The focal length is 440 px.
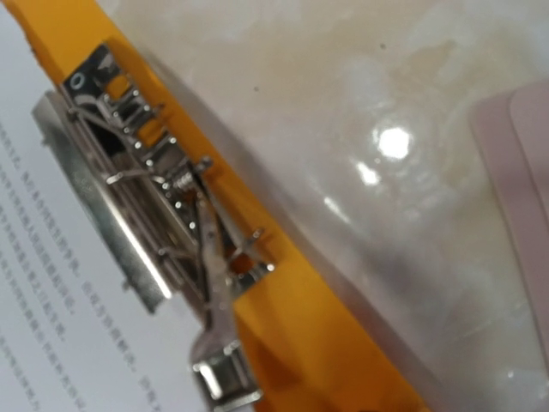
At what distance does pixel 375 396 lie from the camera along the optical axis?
0.103 metres

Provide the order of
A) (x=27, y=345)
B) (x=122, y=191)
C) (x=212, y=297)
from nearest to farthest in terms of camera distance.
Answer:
(x=212, y=297) < (x=122, y=191) < (x=27, y=345)

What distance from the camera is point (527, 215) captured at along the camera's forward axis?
0.330 ft

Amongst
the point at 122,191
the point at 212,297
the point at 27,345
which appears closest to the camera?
the point at 212,297

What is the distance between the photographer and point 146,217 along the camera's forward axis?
0.104m

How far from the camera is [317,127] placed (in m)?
0.118

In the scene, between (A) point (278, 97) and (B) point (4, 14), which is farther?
(B) point (4, 14)

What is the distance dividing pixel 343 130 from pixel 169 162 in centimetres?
4.9

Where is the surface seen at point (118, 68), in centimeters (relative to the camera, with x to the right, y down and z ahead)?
(-4.9, -4.5, 13.5)

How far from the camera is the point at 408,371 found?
0.350ft

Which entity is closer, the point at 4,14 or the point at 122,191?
the point at 122,191

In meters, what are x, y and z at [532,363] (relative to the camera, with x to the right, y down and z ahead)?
(0.067, 0.040, 0.098)

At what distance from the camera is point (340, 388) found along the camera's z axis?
0.105 m

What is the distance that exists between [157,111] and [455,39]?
0.289 ft

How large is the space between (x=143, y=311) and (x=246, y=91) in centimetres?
7.1

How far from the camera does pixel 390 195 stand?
112 mm

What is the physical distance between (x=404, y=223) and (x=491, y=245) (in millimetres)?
23

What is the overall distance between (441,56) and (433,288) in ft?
0.203

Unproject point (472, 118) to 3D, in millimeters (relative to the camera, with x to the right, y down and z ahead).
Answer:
(53, -23, 107)

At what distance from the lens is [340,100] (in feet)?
0.384

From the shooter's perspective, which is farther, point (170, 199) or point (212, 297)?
point (170, 199)

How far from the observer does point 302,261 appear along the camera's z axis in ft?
0.366

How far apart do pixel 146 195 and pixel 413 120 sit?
0.073 metres
